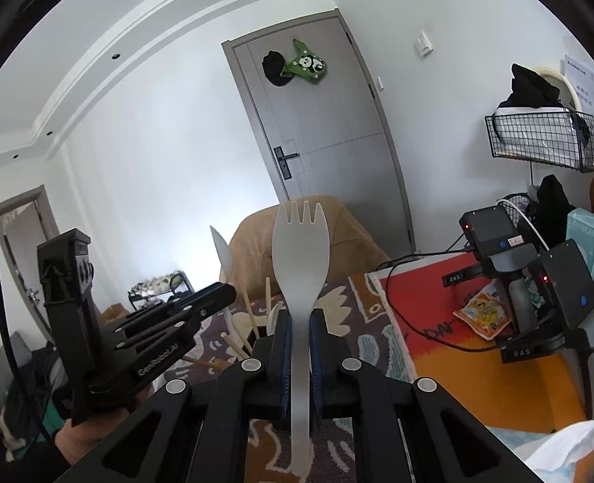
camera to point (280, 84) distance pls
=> It's 4.7 feet away.
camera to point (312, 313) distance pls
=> It's 0.4 feet away.
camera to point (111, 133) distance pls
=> It's 5.1 feet away.
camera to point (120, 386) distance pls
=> It's 0.3 feet away.
